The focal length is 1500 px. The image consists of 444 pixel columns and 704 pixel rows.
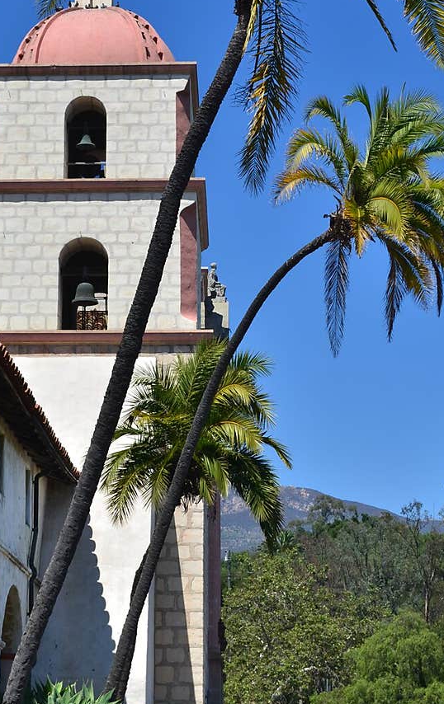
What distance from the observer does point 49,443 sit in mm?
24398

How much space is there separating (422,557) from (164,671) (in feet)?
159

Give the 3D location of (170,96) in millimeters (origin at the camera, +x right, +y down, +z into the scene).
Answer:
(-1035, -5132, 30097)

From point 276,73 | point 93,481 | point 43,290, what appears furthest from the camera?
point 43,290

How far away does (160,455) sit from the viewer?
24734 mm

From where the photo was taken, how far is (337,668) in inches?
2114

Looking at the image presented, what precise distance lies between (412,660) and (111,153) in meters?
18.9

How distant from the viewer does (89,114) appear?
31.0 m

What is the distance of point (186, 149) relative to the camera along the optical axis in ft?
46.6

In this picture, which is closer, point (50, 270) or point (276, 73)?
point (276, 73)

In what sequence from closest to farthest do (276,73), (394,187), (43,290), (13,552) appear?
(276,73) < (394,187) < (13,552) < (43,290)

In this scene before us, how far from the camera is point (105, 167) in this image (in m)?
30.1

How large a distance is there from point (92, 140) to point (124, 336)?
56.2 ft

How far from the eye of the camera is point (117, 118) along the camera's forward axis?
30.0m

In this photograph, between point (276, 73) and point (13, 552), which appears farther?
point (13, 552)

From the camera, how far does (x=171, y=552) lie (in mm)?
28824

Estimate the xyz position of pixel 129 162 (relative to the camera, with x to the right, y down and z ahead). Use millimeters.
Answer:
(-1831, -3772, 29837)

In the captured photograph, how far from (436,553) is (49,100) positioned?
48.3 metres

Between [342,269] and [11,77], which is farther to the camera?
[11,77]

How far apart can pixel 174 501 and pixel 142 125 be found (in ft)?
35.3

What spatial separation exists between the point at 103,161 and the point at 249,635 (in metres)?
25.7

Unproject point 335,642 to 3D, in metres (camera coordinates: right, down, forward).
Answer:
(3.86, 9.92, 51.78)

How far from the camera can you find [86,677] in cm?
2687
